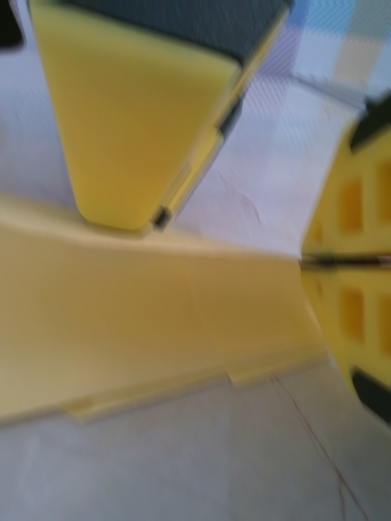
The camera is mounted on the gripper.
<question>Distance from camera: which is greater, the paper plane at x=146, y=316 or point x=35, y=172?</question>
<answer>In terms of distance to the camera, between the paper plane at x=146, y=316 and point x=35, y=172 the larger belongs to point x=35, y=172.</answer>
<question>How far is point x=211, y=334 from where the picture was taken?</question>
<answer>Along the camera's viewing axis, point x=211, y=334 is 9.2 cm out.</answer>
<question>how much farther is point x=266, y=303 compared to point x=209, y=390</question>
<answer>In this image, point x=266, y=303 is behind point x=209, y=390 by roughly 2.5 cm.</answer>
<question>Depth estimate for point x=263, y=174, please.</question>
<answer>Seen from the camera, point x=263, y=174 lies at a depth of 19.6 cm.</answer>
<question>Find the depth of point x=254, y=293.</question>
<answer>Point x=254, y=293 lies at roughly 10.7 cm from the camera.</answer>
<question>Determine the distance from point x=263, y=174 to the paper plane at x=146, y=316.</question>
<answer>The distance of point x=263, y=174 from the paper plane at x=146, y=316 is about 13.7 cm.</answer>
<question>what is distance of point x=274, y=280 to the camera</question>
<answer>The distance from the camera to point x=274, y=280 is 11.4 cm.</answer>
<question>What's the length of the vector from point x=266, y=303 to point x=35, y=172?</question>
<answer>The estimated distance from point x=35, y=172 to point x=266, y=303 is 13.2 cm.</answer>
